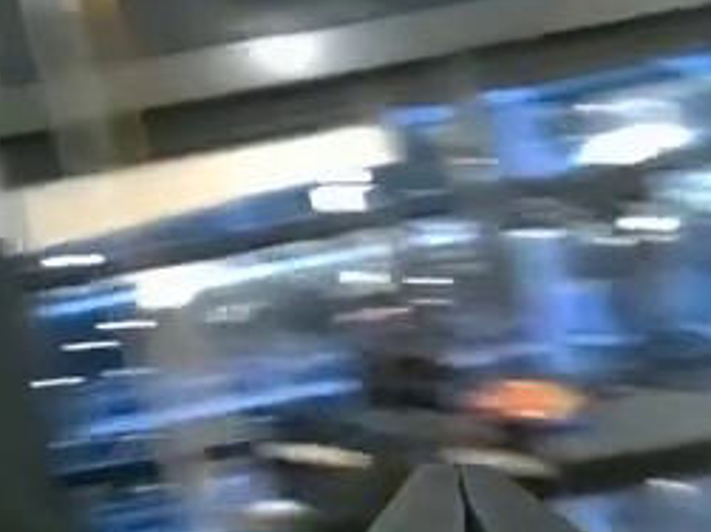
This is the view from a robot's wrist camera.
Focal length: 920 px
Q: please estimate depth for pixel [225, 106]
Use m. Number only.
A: 3.50
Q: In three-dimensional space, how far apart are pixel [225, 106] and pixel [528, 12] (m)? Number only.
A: 1.18
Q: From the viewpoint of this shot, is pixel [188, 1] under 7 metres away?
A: Yes
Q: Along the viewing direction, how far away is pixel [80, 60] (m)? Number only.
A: 3.53
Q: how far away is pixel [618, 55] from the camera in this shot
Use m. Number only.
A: 3.50
